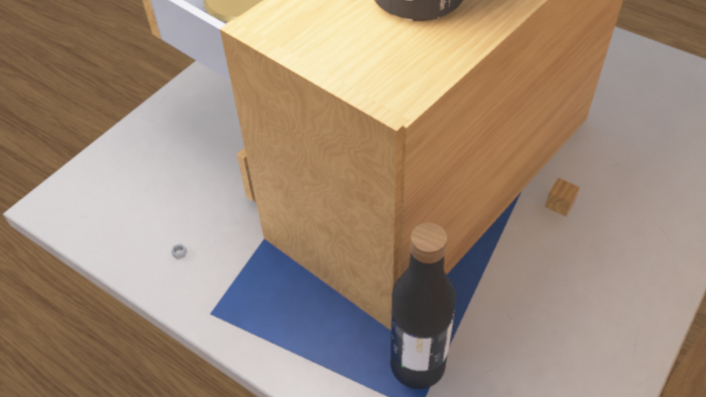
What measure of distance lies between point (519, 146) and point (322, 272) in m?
0.27

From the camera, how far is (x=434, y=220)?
2.378 ft

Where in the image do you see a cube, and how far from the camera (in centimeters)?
(561, 197), 88.7 centimeters

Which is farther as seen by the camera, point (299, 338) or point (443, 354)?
point (299, 338)

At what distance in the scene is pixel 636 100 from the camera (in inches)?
40.65

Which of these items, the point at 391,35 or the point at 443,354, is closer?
the point at 391,35

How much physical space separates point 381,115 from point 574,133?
50.9 cm

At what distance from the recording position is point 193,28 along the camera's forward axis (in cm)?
73.7

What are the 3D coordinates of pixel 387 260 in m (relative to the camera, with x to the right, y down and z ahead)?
(0.034, 0.061, 0.711)

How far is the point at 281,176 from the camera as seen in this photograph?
2.468 ft

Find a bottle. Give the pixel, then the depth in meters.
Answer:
(422, 312), 0.651 meters

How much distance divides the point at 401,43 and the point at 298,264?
1.112 feet

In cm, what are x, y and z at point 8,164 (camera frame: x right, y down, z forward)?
(-101.5, -10.1, 216.0)

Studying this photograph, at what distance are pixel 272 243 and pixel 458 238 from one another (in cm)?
22.8

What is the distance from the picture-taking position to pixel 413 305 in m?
0.65

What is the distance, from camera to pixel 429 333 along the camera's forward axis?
67.2 cm

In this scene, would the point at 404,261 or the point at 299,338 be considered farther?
the point at 299,338

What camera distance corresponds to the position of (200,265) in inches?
34.43

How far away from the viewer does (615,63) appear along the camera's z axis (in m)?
1.08
